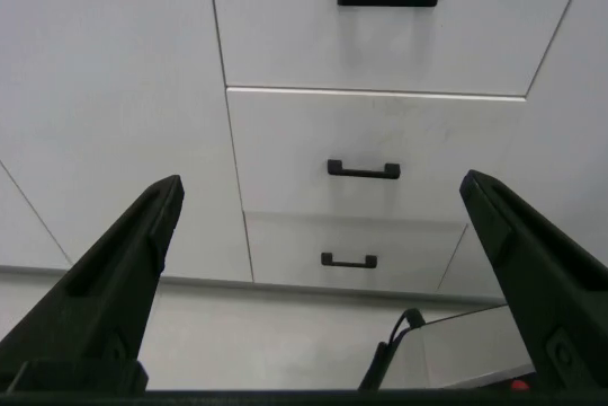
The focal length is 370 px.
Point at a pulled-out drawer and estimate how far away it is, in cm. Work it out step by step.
Location: (311, 252)
Edge pixels: (250, 249), (450, 259)
Size in the image = √((450 - 250)² + (259 - 249)²) = 200 px
Physical size ≈ 35.9 cm
Distance from the camera = focal length × physical size / size in the image = 370 × 35.9 / 200 = 66.4 cm
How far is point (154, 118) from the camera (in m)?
0.495
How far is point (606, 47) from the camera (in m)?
0.395
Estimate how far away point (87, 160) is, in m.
0.548
